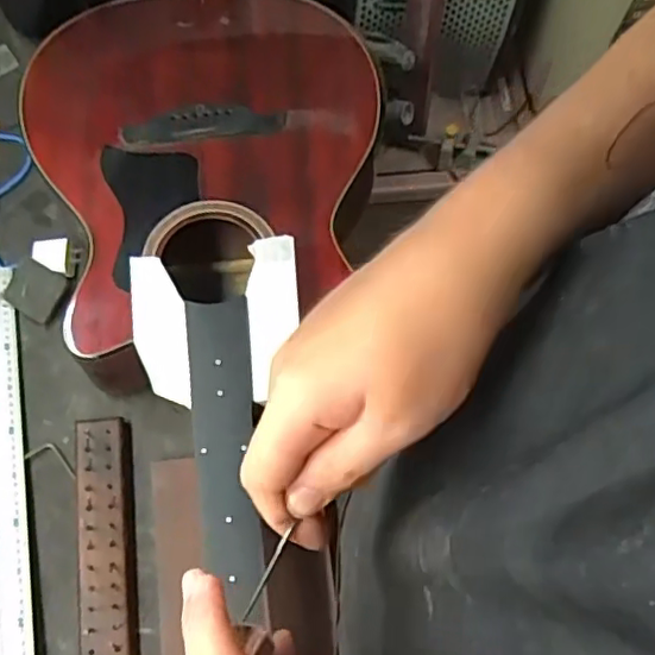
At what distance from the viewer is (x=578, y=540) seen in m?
0.198

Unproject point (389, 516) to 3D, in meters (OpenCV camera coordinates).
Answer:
(0.031, 0.098, 0.342)

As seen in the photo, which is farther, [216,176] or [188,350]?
[216,176]

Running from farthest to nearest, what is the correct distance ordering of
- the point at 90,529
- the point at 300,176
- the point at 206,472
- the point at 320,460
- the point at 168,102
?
the point at 168,102, the point at 300,176, the point at 90,529, the point at 206,472, the point at 320,460

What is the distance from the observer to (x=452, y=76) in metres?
1.371

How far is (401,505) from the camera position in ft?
1.092

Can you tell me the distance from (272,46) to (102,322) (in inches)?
14.17

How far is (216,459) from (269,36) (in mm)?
473

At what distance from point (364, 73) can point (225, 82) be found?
150 mm

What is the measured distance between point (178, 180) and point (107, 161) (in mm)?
84

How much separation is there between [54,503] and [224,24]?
0.552 m

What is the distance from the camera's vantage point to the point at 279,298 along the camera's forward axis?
26.91 inches

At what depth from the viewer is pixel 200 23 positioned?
2.601 ft

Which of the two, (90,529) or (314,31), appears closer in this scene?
(90,529)

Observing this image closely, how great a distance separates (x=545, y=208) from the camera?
0.299 metres

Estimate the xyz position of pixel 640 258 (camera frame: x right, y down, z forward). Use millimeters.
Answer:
(111, -22, 259)

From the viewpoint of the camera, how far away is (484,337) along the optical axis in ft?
0.941

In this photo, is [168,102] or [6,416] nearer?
[6,416]

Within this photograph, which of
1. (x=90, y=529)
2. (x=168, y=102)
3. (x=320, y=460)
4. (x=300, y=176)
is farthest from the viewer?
(x=168, y=102)

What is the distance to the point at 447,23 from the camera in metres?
1.262

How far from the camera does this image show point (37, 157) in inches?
27.74

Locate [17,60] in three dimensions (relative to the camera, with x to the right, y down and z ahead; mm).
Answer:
(-402, -336, 919)

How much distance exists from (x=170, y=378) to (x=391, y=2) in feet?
2.912
